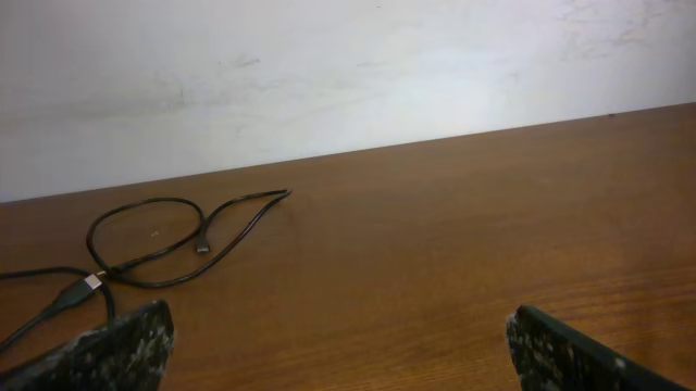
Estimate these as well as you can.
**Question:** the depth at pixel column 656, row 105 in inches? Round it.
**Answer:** 27 inches

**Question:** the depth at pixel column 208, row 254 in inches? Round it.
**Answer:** 16 inches

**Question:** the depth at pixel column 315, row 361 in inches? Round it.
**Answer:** 11 inches

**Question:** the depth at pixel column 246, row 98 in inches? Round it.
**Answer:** 22 inches

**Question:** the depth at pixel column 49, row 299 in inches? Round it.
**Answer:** 14 inches

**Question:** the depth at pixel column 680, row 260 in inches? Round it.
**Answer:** 13 inches

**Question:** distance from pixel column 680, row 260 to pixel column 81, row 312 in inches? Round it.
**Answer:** 23 inches

